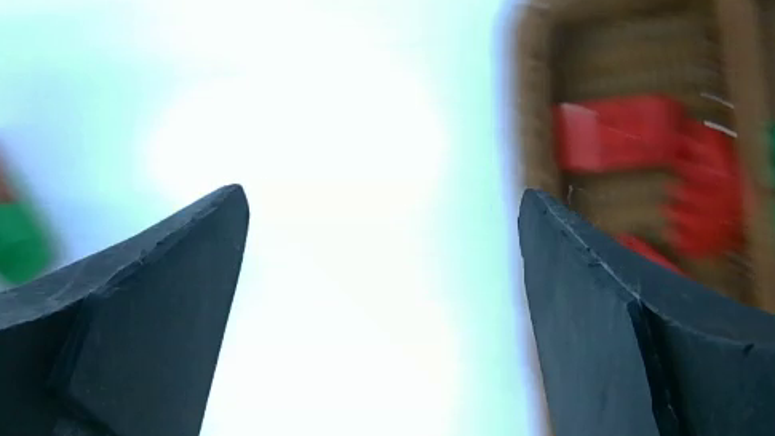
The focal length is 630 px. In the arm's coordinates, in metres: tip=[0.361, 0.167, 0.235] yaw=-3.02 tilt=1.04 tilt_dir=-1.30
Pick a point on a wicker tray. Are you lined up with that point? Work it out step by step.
Wicker tray: pixel (767, 31)
Going straight down, the gripper lands at: (491, 211)
Gap right in the image ≈ 0.148 m
Gap up in the image ≈ 0.093 m
Image right, in the arm's axes = (cos(yaw), sin(yaw)) = (cos(-3.02), sin(-3.02)) = (-0.993, -0.121)
Image up, in the arm's axes = (-sin(yaw), cos(yaw)) = (0.121, -0.993)
Move = gap right × image right + gap up × image up = 0.148 × (-0.993, -0.121) + 0.093 × (0.121, -0.993) = (-0.136, -0.110) m
Goal = tip + move = (0.361, 0.167) + (-0.136, -0.110) = (0.225, 0.057) m
Length of the move = √((-0.136)² + (-0.110)²) = 0.175 m
Lined up (within 0.02 m)? 0.175 ≥ 0.02, so no
